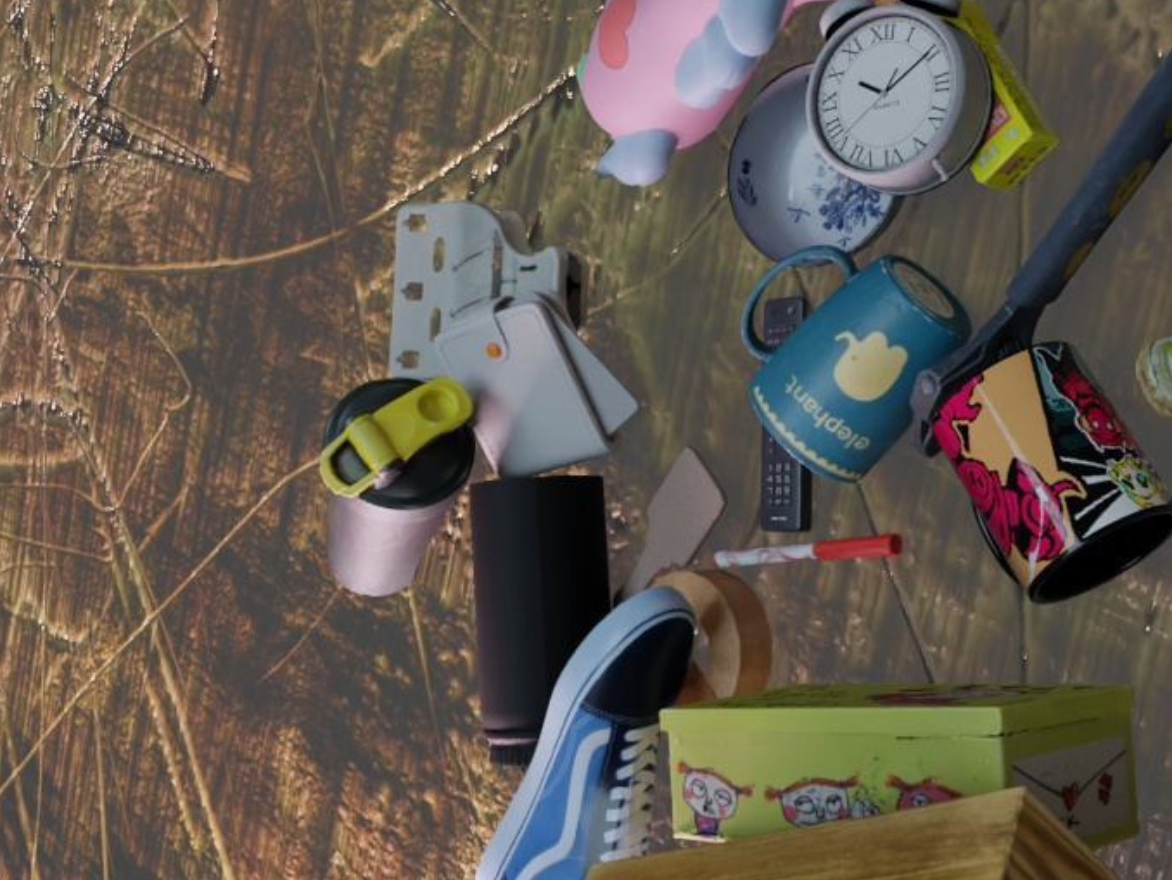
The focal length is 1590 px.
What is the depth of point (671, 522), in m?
0.99
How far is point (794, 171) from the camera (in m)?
0.86
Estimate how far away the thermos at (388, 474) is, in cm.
106.9
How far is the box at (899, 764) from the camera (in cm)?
80.2
